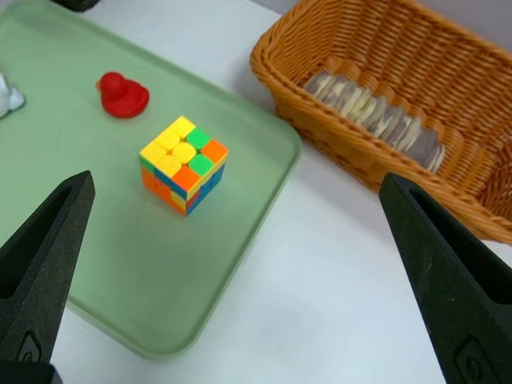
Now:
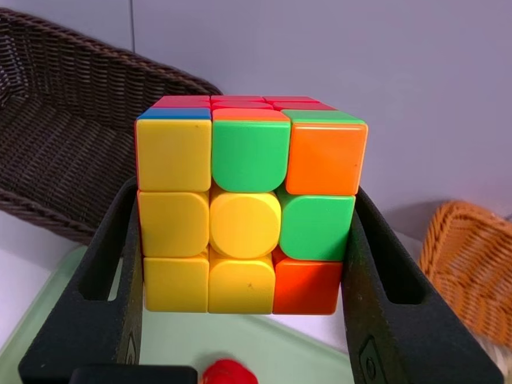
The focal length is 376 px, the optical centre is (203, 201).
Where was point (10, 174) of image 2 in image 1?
out of view
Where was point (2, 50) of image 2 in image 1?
out of view
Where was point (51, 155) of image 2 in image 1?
out of view
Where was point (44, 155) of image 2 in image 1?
out of view
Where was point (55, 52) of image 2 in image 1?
out of view
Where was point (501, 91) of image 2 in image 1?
out of view
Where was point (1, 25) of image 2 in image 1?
out of view
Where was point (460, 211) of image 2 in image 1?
out of view
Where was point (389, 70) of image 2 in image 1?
out of view
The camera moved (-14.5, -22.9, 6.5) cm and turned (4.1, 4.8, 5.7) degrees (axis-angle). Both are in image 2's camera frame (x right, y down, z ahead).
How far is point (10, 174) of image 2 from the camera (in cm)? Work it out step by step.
In image 1: out of view, so can't triangulate
Depth by eye ≈ 40.7 cm
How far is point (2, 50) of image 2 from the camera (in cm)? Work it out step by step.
In image 1: out of view, so can't triangulate
Depth by eye ≈ 41.5 cm
